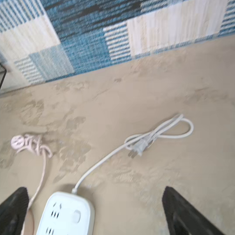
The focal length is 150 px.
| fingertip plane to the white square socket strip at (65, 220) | 0.094 m |
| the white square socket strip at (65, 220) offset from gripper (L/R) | left by 0.051 m |
